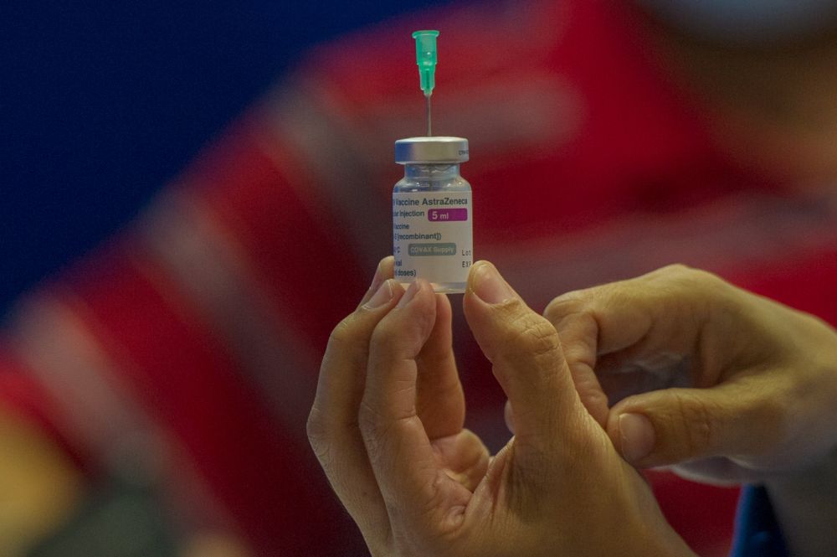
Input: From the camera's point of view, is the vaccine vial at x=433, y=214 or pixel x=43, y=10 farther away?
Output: Pixel x=43, y=10
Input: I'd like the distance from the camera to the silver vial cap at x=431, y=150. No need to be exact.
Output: Approx. 0.31 m
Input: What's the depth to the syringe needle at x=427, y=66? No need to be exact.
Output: Approx. 0.33 m
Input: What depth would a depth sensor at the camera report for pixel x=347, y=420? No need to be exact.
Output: Approx. 0.31 m
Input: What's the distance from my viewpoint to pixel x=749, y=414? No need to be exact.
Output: Approx. 0.33 m
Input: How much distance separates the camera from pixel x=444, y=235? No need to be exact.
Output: Approx. 0.31 m
